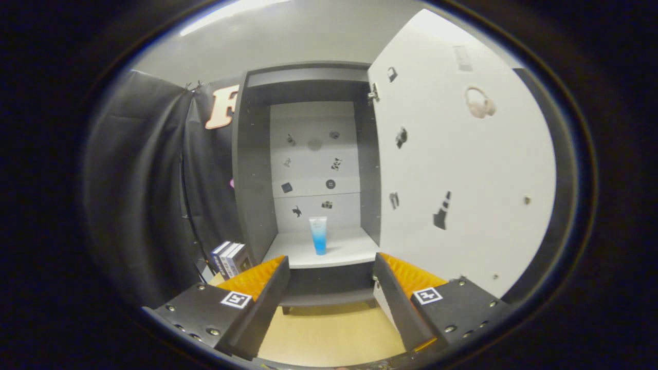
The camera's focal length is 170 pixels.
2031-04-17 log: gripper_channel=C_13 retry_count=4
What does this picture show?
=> A wide-angle view from a gripper shows an open cabinet with a blue and white tube standing on its shelf.
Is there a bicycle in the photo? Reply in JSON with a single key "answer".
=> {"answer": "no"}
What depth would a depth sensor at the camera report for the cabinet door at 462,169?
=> The depth is 5.9 in.
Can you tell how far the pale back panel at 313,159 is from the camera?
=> About 25.0 in.
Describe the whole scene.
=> A dark-framed cabinet stands open, with its white door swung out to the right and a blue and white item on the shelf inside. Dark cloth hangs on the left, with a pale letter F near the top and some books or boxes lower down. Two gripper fingers with orange parts and black-and-white square markers reach in from the bottom.
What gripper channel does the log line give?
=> The gripper channel is C_13.
